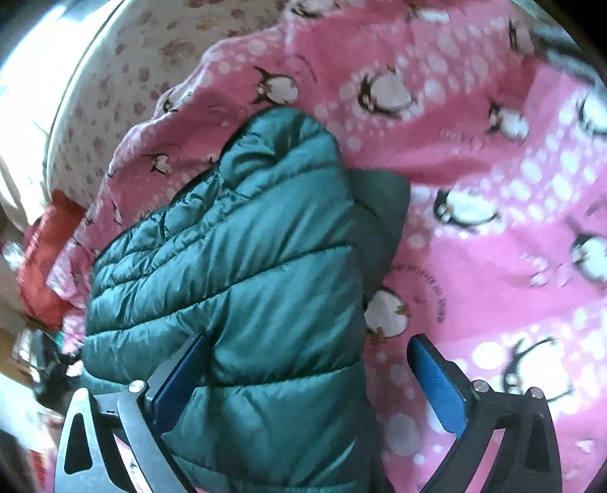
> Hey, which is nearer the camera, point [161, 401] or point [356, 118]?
point [161, 401]
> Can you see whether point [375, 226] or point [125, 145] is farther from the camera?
point [125, 145]
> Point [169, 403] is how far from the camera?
6.7 centimetres
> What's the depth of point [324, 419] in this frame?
7.8 centimetres
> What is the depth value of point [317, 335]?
8.9 centimetres
